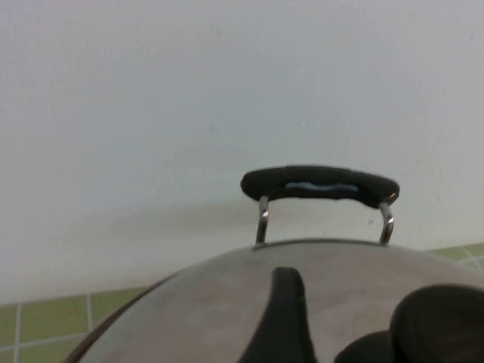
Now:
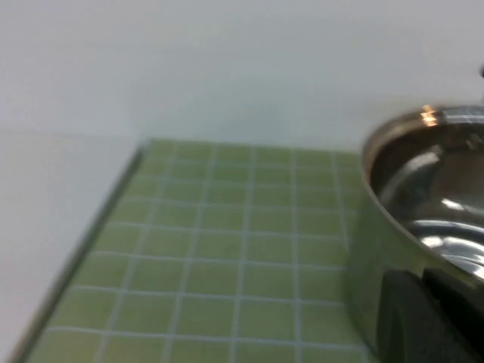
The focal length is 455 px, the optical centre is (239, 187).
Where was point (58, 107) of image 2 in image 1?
out of view
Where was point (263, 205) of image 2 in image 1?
out of view
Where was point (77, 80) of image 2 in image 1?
out of view
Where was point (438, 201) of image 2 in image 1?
out of view
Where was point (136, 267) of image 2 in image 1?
out of view
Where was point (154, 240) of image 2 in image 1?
out of view
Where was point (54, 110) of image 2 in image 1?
out of view
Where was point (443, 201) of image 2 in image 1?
out of view
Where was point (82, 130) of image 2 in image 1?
out of view
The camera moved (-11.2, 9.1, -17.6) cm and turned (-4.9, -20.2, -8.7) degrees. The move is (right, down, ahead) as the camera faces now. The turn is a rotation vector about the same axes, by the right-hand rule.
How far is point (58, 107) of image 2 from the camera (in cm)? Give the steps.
Same point in image 1: out of view, so can't triangulate
Estimated depth ≈ 61.6 cm
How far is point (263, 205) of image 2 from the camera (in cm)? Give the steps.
Same point in image 1: out of view, so can't triangulate
Estimated depth ≈ 51.6 cm
